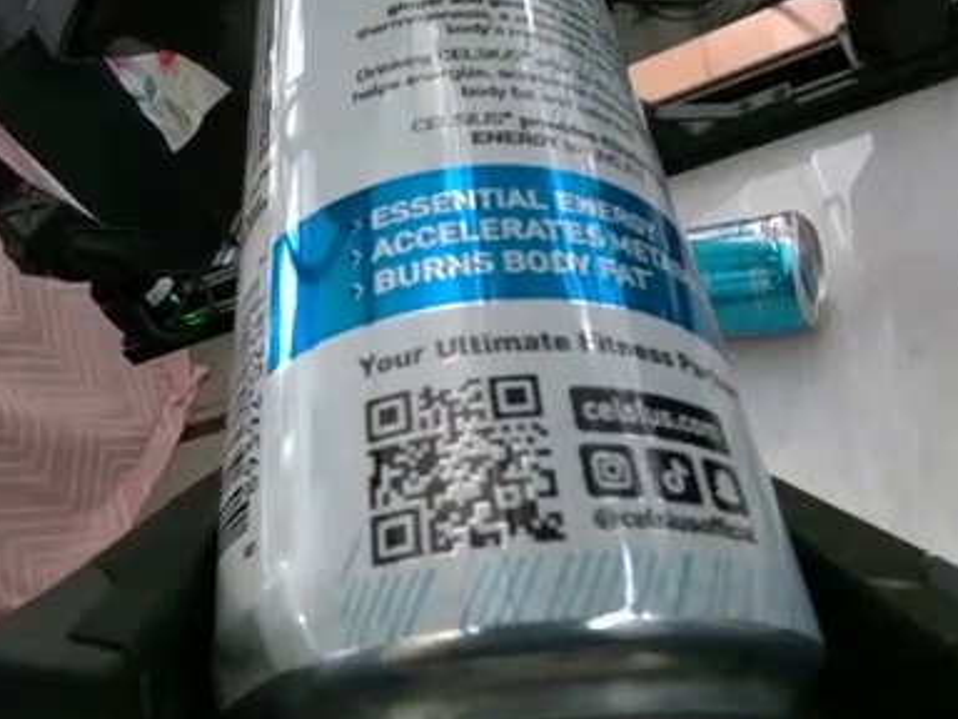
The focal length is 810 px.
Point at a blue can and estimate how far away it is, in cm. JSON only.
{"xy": [759, 255], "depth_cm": 34.8}
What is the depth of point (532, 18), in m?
0.099
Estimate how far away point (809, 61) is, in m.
0.502
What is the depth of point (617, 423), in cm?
7.0
